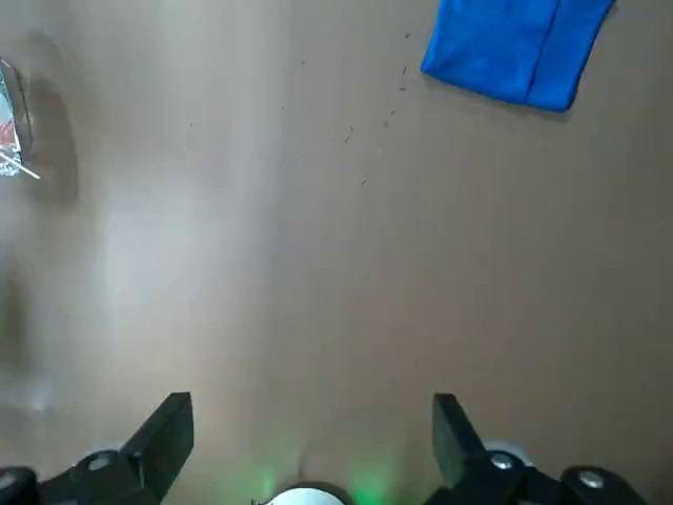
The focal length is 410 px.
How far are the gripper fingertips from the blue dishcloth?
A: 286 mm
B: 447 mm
B
